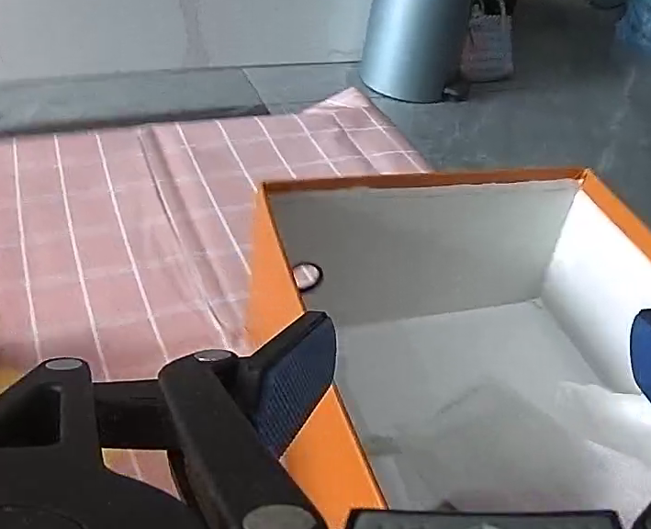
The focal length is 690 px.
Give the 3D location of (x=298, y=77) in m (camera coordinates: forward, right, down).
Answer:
(1.633, -0.073, -0.449)

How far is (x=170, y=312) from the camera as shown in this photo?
41.2 cm

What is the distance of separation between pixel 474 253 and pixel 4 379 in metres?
0.285

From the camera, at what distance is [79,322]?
1.290ft

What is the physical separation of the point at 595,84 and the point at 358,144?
1555 millimetres

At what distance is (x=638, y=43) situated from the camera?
7.228 ft

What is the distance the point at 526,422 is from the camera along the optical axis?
37.1 cm

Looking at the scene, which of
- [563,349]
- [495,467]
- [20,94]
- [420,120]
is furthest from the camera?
[420,120]

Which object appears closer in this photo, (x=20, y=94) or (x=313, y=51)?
(x=20, y=94)

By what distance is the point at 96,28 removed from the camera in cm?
140.4

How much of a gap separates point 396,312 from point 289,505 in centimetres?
35.9

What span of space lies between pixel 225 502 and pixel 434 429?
0.311 m

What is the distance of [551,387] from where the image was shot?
396 mm

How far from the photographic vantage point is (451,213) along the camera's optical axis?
1.256ft

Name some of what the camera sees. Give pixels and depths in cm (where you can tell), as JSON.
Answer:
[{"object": "grey pedal bin", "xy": [420, 16], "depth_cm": 147.0}, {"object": "tablecloth", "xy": [48, 228], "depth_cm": 45.4}, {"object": "orange box", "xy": [286, 283]}]

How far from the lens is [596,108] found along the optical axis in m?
1.756

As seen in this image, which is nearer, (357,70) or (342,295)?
(342,295)

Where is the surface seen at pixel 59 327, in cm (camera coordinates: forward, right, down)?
(38.8, -16.0, 4.1)
